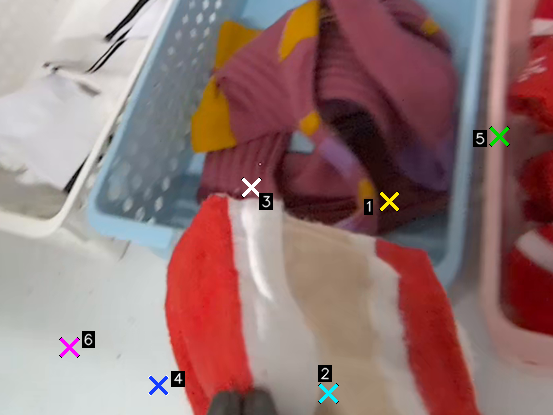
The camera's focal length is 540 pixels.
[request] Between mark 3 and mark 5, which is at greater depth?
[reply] Mark 3
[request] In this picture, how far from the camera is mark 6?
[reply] Approx. 15.0 inches
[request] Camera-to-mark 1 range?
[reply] Approx. 13.5 inches
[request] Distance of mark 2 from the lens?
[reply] Approx. 4.2 inches
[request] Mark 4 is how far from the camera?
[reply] Approx. 14.0 inches
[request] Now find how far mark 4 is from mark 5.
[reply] Approx. 9.6 inches
